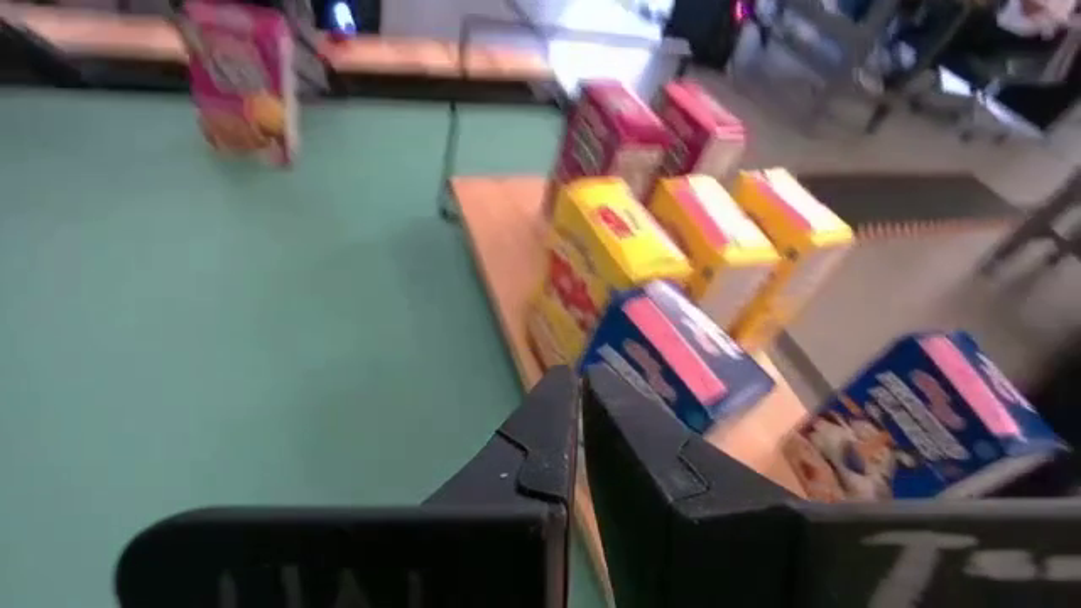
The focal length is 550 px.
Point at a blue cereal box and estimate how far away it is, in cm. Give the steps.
Position in the image: (659, 340)
Endpoints: (603, 314), (759, 400)
Span in the image = √((759 − 603)² + (400 − 314)²) = 178 px
Physical span ≈ 7.5 cm
Distance from the camera = focal length × physical span / span in the image = 550 × 7.5 / 178 = 23.2 cm
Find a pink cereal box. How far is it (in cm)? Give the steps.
Position in the image: (239, 36)
Endpoints: (191, 86), (292, 80)
Span in the image = √((292 − 191)² + (86 − 80)²) = 101 px
Physical span ≈ 8.0 cm
Distance from the camera = focal length × physical span / span in the image = 550 × 8.0 / 101 = 43.6 cm
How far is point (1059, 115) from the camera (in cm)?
346.1
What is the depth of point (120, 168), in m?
0.456
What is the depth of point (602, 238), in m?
0.274
